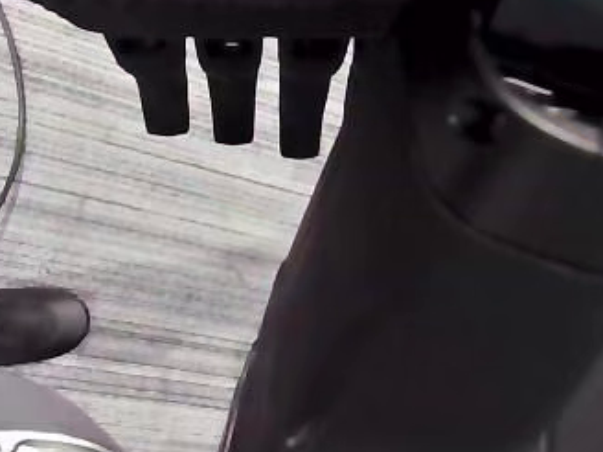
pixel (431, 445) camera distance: 7.7cm.
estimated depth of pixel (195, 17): 6.7cm.
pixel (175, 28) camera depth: 7.1cm.
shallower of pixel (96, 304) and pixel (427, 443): Pixel (427, 443).
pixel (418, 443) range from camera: 7.7cm.
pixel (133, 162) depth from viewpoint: 61.6cm.
